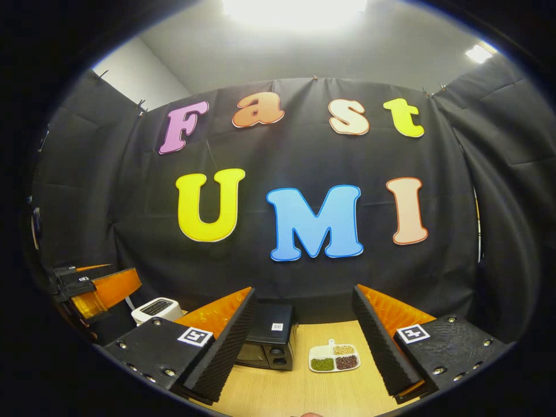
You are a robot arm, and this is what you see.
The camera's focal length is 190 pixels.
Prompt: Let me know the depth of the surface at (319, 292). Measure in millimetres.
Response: 612 mm

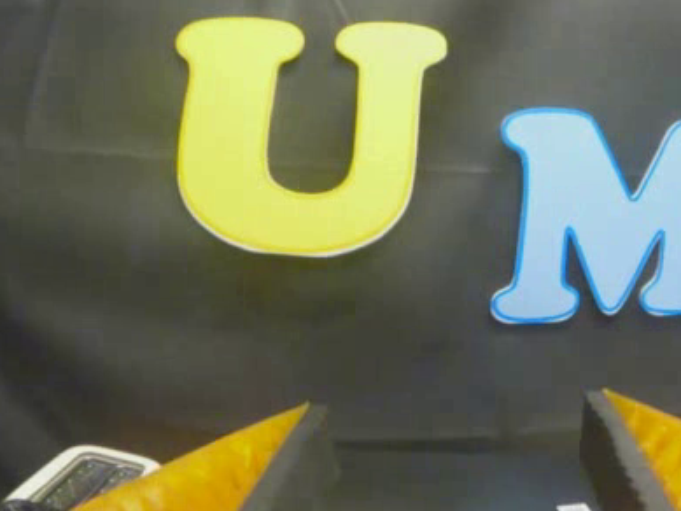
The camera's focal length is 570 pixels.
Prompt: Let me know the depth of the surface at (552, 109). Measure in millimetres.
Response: 694 mm

